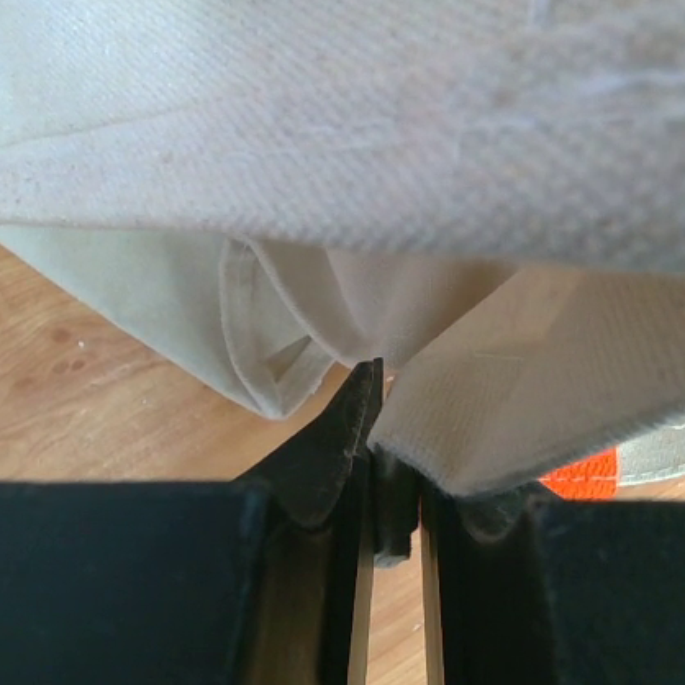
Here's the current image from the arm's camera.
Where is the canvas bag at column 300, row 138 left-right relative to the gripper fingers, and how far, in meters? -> left 0.010 meters
